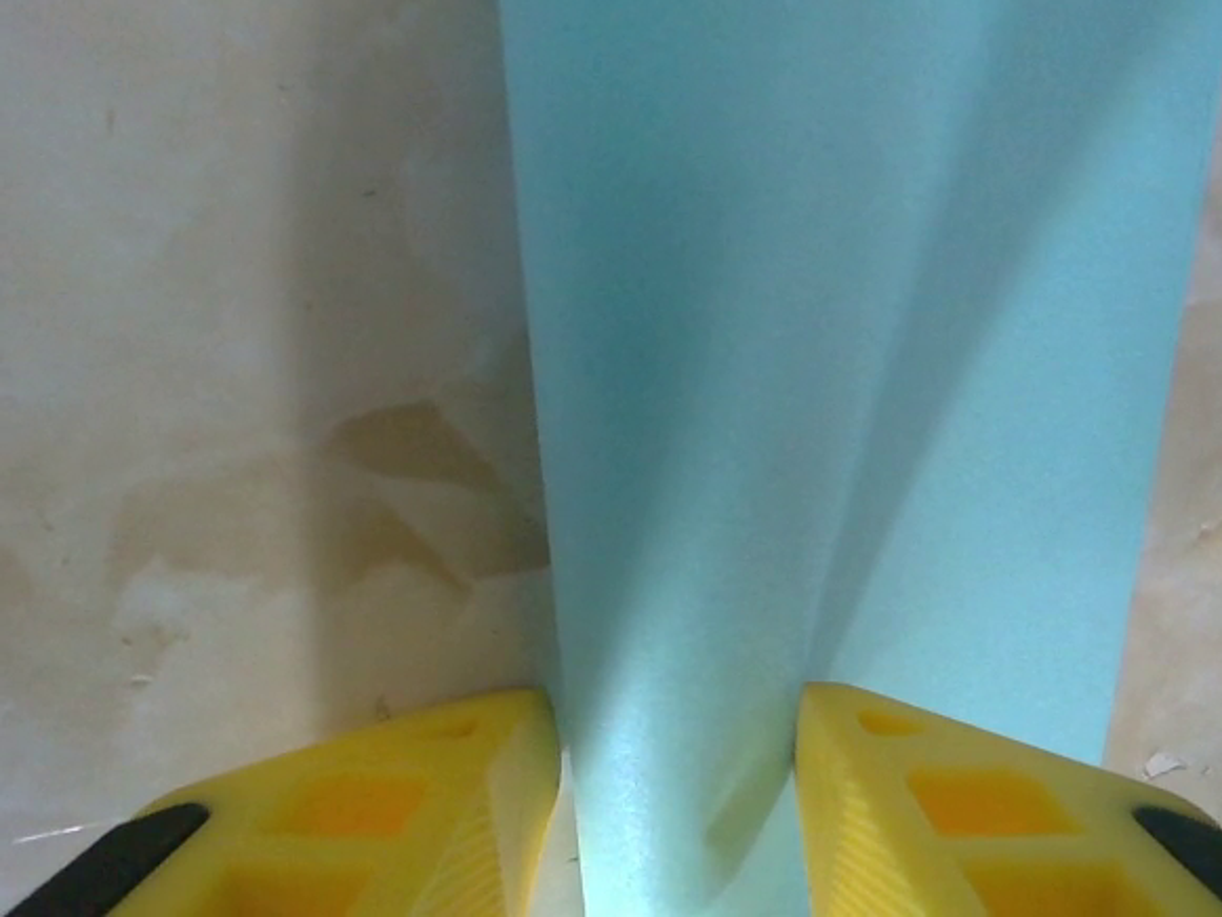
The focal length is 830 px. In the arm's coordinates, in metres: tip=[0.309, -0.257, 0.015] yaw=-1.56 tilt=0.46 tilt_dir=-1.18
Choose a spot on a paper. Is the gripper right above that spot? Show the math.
Paper: at (842, 284)
Where the gripper would land: (665, 720)
Error right in the picture ≈ 0.020 m
Error up in the picture ≈ 0.048 m
Picture right, in the arm's axes = (cos(yaw), sin(yaw)) = (cos(-1.56), sin(-1.56)) = (0.011, -1.000)
Picture up, in the arm's axes = (-sin(yaw), cos(yaw)) = (1.000, 0.011)
Move = error right · picture right + error up · picture up = 0.020 · (0.011, -1.000) + 0.048 · (1.000, 0.011) = (0.048, -0.019) m
New position = tip + move = (0.309, -0.257) + (0.048, -0.019) = (0.357, -0.276) m
Length of the move = √(0.048² + (-0.019)²) = 0.052 m
Lined up (within 0.02 m)? 0.052 ≥ 0.02, so no
